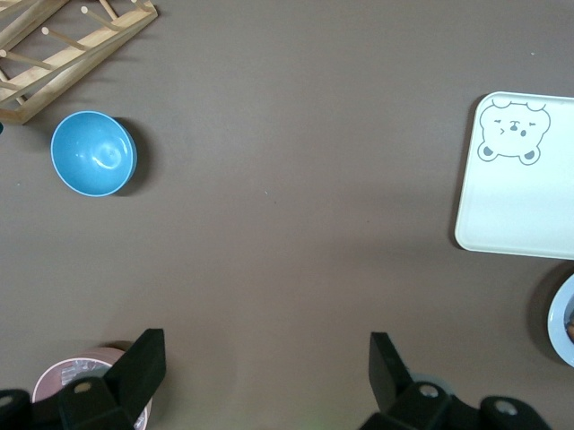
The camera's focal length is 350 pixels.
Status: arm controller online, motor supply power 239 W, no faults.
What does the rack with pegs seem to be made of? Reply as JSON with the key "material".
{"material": "wood"}
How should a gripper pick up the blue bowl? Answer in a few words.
Pinch its rim gently.
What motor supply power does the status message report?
The motor supply power is reported as 239 W.
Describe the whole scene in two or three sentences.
Several household items sit around the edges of a plain grey-brown surface, seen from above. A pegged rack and a blue bowl are at the upper left, a white tray with a bear drawing is on the right, and part of a round white dish shows below the tray. Two black gripper fingers reach in from the bottom, the left one over a pink container.
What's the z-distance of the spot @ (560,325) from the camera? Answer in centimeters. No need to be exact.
Approx. 60 cm
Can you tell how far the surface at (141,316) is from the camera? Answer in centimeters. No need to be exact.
Approx. 66 cm
